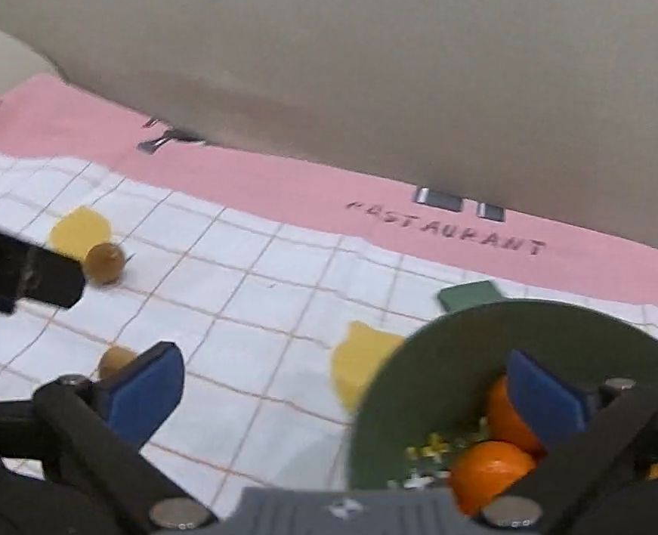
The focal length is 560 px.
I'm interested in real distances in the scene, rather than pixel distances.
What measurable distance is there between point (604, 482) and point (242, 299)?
30.9 centimetres

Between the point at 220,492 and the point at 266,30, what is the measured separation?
1.421ft

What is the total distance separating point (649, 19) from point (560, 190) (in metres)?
0.192

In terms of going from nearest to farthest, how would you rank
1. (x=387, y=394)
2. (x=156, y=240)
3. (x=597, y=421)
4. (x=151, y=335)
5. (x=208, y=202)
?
(x=597, y=421)
(x=387, y=394)
(x=151, y=335)
(x=156, y=240)
(x=208, y=202)

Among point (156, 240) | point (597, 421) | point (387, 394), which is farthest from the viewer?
point (156, 240)

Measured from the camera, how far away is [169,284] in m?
0.364

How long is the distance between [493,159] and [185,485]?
0.388m

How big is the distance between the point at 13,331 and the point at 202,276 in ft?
0.434

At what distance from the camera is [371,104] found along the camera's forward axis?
1.691 feet

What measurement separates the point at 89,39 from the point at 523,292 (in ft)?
1.766

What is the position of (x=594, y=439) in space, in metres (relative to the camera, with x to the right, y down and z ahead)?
(0.038, 0.026, 0.074)

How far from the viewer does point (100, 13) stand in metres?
0.567

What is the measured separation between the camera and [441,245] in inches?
17.21

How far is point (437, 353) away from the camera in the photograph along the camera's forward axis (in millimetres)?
252

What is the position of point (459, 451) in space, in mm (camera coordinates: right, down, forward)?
(68, 98, 285)

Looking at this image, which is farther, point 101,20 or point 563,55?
point 101,20

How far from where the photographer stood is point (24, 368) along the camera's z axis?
0.291 metres

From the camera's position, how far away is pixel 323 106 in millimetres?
528

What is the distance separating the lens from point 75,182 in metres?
0.440

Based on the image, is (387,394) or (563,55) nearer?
(387,394)

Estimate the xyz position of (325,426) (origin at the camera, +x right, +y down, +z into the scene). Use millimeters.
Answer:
(-2, 84, 292)

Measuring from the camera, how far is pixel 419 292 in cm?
38.9

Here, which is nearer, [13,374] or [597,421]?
[597,421]
